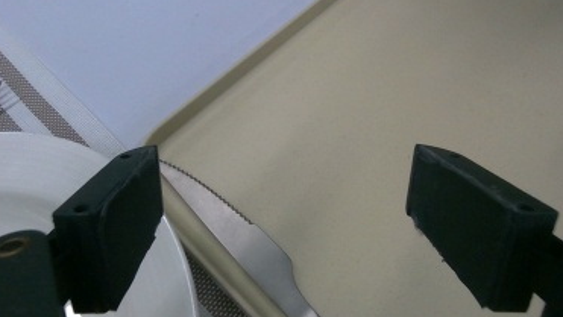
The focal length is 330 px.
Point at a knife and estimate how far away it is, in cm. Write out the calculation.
Position in the image: (251, 247)
Edge pixels: (228, 251), (255, 226)
Size in pixels = √((255 - 228)² + (251 - 226)²) = 37 px
Physical size ≈ 1.9 cm
Depth = focal length · physical size / size in pixels = 330 · 1.9 / 37 = 16.9 cm
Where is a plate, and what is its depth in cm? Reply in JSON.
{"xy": [9, 173], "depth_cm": 16.9}
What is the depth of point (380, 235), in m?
0.182
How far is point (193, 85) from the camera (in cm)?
23.0
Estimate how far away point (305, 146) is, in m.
0.206
